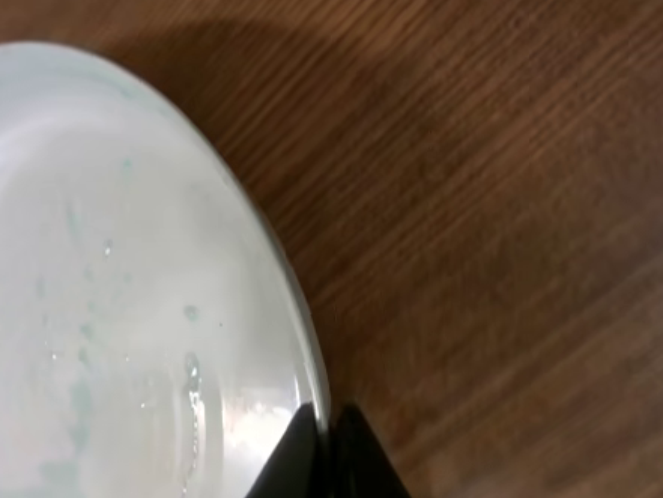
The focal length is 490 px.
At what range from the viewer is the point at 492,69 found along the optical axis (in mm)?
119

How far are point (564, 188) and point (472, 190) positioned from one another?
0.021 meters

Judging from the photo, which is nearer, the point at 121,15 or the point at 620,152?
the point at 620,152

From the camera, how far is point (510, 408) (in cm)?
11.6

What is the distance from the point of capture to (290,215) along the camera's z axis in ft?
0.432

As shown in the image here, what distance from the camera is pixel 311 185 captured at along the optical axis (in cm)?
13.0

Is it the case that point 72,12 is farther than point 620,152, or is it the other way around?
point 72,12

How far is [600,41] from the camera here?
0.113 meters

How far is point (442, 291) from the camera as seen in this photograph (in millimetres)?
121

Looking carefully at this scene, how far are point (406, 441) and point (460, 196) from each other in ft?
0.205

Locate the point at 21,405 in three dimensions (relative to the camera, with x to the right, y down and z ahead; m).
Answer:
(-0.089, 0.045, 0.138)

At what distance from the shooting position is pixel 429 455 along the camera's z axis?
0.121 m

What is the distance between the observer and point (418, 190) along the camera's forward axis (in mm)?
123

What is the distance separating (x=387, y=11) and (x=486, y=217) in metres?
0.060

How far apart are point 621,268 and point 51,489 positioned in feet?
0.536

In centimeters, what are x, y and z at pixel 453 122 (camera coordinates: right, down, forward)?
(3.0, -3.1, 12.1)
